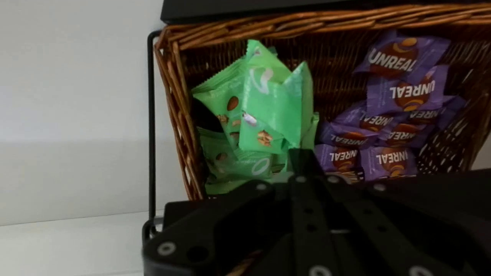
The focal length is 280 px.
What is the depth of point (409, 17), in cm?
20.9
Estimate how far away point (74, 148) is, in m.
0.389
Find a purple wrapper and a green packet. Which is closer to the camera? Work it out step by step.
Purple wrapper: pixel (388, 162), depth ≈ 35.6 cm
Green packet: pixel (246, 167), depth ≈ 32.0 cm
Depths: 32.0 < 35.6
Closer to the camera: green packet
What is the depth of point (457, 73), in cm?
27.4
